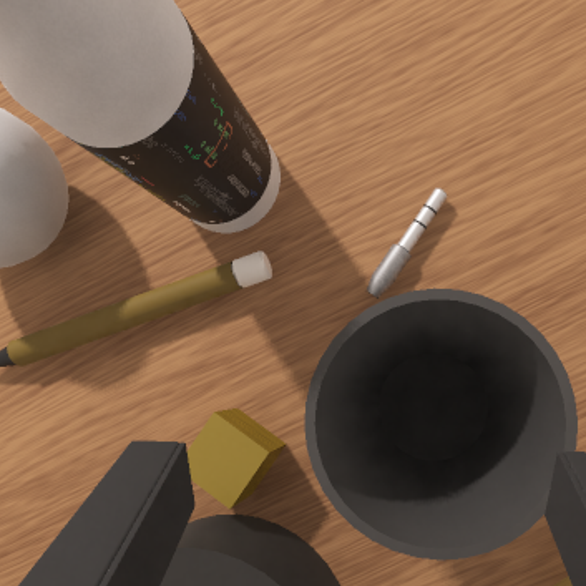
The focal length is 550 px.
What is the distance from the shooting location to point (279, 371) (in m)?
0.243

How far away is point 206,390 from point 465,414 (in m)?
0.115

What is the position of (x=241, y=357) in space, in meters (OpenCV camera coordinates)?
(-0.023, 0.030, 0.248)

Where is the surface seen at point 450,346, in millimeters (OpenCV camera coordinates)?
(61, 20, 204)

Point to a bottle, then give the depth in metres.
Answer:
[93,48], 0.140 metres

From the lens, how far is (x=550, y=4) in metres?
0.240

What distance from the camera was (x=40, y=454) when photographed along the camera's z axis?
0.867 ft

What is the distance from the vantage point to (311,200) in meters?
0.252

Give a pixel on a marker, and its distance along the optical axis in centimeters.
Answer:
(133, 311), 25.0 centimeters

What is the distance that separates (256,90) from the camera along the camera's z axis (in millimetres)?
265

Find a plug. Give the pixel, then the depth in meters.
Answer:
[404, 246], 0.231 meters

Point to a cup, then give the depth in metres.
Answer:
(439,424), 0.220 metres

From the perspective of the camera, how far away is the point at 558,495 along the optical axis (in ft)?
0.313

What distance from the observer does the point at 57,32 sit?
0.135 meters

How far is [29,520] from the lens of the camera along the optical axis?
10.26 inches

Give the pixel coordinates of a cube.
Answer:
(233, 455)
